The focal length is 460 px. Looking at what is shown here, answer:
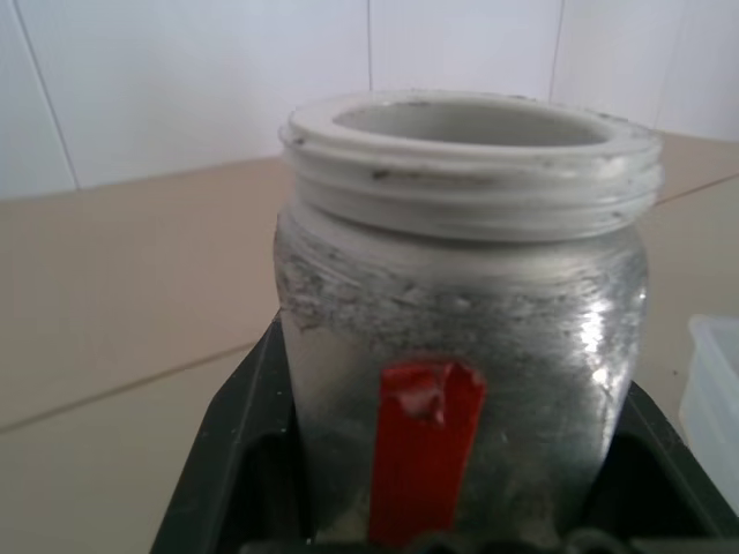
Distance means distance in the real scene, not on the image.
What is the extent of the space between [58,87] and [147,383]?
0.42 meters

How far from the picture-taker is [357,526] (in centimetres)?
6.1

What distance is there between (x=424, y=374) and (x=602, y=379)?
0.02 m

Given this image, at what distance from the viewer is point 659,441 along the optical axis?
61 millimetres

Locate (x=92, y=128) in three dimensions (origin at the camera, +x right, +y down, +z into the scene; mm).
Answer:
(-312, -171, 507)

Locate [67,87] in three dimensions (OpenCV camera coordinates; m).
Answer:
(-0.324, -0.207, 0.481)

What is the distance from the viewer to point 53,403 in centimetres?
21.1

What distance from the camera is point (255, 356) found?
0.07 metres

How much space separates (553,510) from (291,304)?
44mm

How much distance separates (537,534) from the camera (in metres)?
0.06

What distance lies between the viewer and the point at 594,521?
0.06 metres

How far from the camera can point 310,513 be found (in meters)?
0.07

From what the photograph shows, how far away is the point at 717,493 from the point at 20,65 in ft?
2.02

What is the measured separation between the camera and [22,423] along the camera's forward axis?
7.90 inches

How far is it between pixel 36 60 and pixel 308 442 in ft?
1.89

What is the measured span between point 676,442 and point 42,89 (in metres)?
0.61

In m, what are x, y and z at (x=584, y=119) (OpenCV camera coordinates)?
(0.030, -0.023, 0.064)

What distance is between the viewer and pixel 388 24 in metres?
0.64
